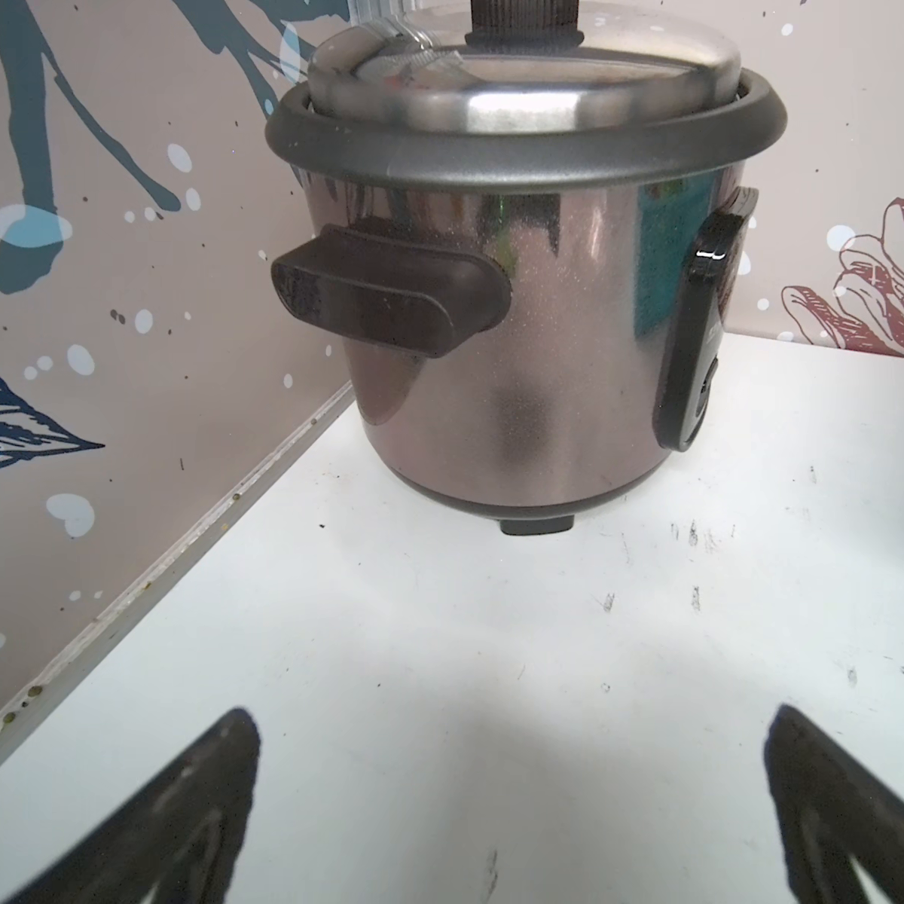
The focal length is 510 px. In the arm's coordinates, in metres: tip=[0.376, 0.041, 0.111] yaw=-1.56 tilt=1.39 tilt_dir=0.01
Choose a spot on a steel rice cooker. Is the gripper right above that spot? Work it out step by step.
Steel rice cooker: at (515, 273)
Going straight down, the gripper lands at: (512, 897)
Gap right in the image ~ 0.003 m
Gap up in the image ~ 0.118 m
Image right, in the arm's axes = (cos(yaw), sin(yaw)) = (cos(-1.56), sin(-1.56)) = (0.011, -1.000)
Image up, in the arm's axes = (-sin(yaw), cos(yaw)) = (1.000, 0.011)
Move = gap right * image right + gap up * image up = 0.003 * (0.011, -1.000) + 0.118 * (1.000, 0.011) = (0.118, -0.002) m
Goal = tip + move = (0.376, 0.041) + (0.118, -0.002) = (0.494, 0.039) m
Distance to move = sqrt(0.118**2 + (-0.002)**2) = 0.118 m
Lined up (within 0.02 m)? 0.118 >= 0.02, so no
